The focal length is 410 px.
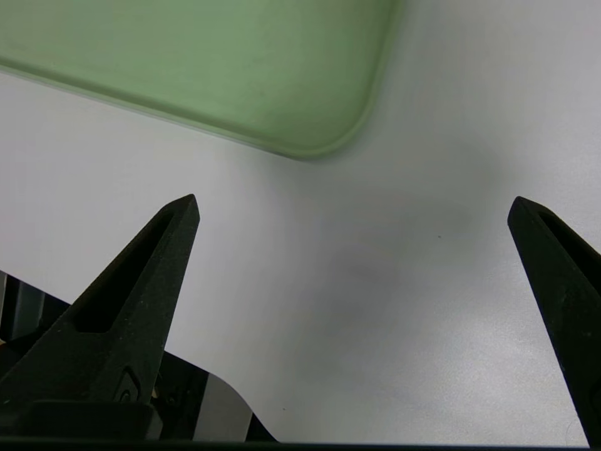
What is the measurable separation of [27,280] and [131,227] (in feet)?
0.34

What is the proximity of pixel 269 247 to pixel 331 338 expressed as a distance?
6.0 cm

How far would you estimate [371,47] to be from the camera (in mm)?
194

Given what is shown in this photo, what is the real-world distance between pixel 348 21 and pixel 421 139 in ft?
0.22

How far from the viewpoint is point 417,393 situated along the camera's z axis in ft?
0.67

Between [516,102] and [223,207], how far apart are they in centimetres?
15.7

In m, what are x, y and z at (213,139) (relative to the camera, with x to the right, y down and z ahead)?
(-0.048, -0.048, 0.230)

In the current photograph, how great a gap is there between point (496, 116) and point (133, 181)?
0.675ft

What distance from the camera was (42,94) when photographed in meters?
0.27

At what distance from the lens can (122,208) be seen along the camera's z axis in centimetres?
25.8

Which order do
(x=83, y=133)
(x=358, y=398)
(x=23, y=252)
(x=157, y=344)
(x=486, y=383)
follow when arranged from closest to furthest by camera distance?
(x=157, y=344)
(x=486, y=383)
(x=358, y=398)
(x=83, y=133)
(x=23, y=252)

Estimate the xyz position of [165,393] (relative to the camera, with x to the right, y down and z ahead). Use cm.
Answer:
(-13.3, 16.6, 40.4)

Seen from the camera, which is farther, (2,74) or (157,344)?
(2,74)

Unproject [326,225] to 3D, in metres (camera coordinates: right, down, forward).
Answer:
(0.014, 0.000, 0.213)

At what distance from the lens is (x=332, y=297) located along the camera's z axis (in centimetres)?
21.6

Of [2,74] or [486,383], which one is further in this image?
[2,74]

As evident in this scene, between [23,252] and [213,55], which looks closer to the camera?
[213,55]

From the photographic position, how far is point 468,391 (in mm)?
197

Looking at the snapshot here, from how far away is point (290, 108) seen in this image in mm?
212

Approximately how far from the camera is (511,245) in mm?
183

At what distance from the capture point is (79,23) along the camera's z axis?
25.1cm

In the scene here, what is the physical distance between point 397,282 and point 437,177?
0.06 meters

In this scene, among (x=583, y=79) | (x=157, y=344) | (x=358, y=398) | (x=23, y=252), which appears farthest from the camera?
(x=23, y=252)
